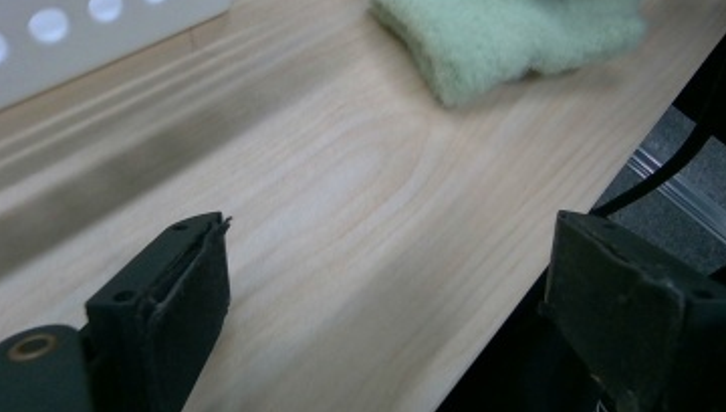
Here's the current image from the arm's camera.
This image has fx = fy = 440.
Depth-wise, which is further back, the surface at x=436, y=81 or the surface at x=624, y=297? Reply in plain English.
Comparing how far the surface at x=436, y=81 and the surface at x=624, y=297 are from the camera, the farther is the surface at x=436, y=81.
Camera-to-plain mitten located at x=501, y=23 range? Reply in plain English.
Seen from the camera, the plain mitten located at x=501, y=23 lies at a depth of 16.0 centimetres.
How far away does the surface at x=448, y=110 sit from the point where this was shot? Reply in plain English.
The surface at x=448, y=110 has a depth from the camera of 15.9 centimetres.
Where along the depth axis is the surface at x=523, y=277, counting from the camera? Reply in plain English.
The camera depth at the surface at x=523, y=277 is 13.5 centimetres.
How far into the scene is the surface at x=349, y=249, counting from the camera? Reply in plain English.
In this image, the depth of the surface at x=349, y=249 is roughly 12.4 centimetres.
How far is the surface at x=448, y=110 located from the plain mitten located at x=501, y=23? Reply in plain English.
The actual distance between the surface at x=448, y=110 and the plain mitten located at x=501, y=23 is close to 3.8 centimetres.
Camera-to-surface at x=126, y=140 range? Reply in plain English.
Along the camera's viewing axis, the surface at x=126, y=140 is 12.2 centimetres out.
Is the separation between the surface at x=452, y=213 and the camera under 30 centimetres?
yes
